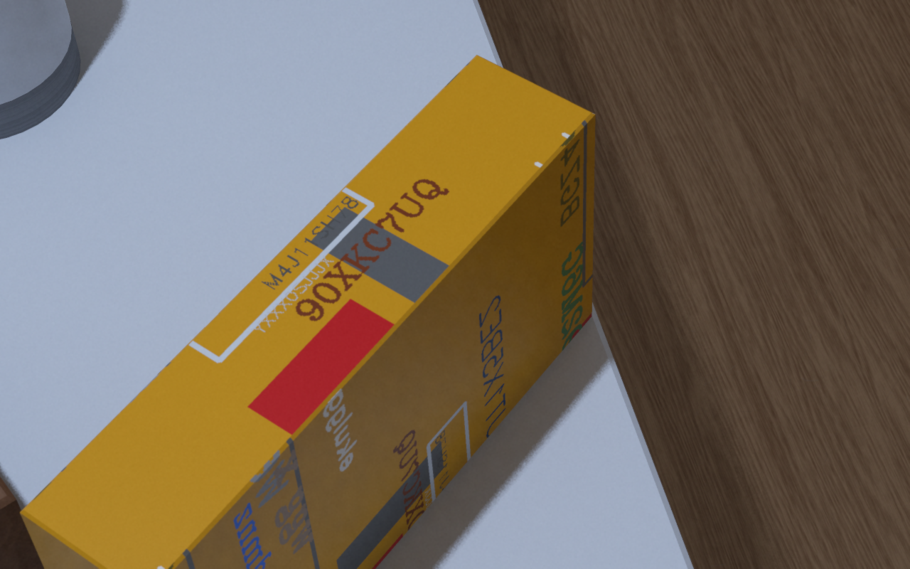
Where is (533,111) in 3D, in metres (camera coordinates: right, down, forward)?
(0.020, -0.044, 0.488)

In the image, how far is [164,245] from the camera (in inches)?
22.85

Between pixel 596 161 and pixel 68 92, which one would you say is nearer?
pixel 68 92

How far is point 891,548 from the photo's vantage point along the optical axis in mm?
1337

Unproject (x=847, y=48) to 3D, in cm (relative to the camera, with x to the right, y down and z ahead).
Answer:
(33.6, -20.2, 163.3)

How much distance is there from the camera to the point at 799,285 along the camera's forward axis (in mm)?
1481

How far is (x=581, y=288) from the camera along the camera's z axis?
537mm

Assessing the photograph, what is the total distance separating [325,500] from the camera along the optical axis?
460mm

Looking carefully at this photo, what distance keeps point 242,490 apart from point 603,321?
1.06 metres

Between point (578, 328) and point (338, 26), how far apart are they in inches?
5.87

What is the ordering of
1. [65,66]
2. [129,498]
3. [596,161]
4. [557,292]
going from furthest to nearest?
[596,161]
[65,66]
[557,292]
[129,498]

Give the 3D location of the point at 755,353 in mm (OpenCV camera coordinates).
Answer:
(227, 52, 1443)

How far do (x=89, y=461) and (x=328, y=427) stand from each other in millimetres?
55

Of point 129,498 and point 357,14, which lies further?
point 357,14

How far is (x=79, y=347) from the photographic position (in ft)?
1.83

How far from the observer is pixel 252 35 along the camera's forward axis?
0.63 m

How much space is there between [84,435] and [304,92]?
0.466 ft

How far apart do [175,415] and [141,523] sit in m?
0.03

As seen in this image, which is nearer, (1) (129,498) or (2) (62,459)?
(1) (129,498)

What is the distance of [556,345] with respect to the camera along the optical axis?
54.2cm

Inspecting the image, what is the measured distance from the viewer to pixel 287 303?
0.45m

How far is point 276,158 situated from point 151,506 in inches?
7.87

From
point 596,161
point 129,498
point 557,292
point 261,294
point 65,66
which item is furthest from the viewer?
point 596,161
